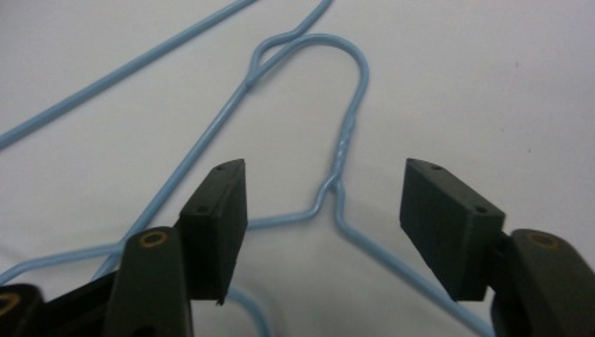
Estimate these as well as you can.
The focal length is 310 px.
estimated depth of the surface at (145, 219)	14.6 cm
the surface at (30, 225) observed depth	15.2 cm
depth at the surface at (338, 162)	14.6 cm
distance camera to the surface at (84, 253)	14.5 cm
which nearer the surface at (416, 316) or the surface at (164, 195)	the surface at (416, 316)
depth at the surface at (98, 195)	15.3 cm
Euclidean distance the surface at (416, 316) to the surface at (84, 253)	15.3 cm
